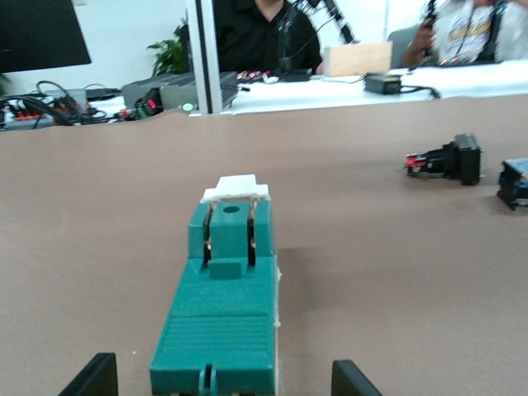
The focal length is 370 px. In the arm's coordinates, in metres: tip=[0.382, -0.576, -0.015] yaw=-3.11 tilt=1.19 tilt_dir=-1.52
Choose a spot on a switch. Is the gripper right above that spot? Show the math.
Switch: at (220, 328)
Spot straight below the gripper: (226, 375)
Error right in the picture: about 0.002 m
Error up in the picture: about -0.010 m, after correcting for the viewing angle (in raw pixels, the point is above the landing spot)
Picture right, in the arm's axes = (cos(yaw), sin(yaw)) = (cos(-3.11), sin(-3.11)) = (-1.000, -0.032)
Picture up, in the arm's axes = (-sin(yaw), cos(yaw)) = (0.032, -1.000)
Move = error right * picture right + error up * picture up = 0.002 * (-1.000, -0.032) + (-0.010) * (0.032, -1.000) = (-0.002, 0.010) m
Goal = tip + move = (0.382, -0.576) + (-0.002, 0.010) = (0.380, -0.566) m
Length of the move = sqrt((-0.002)^2 + 0.010^2) = 0.010 m
Lined up (within 0.02 m)? 0.010 < 0.02, so yes
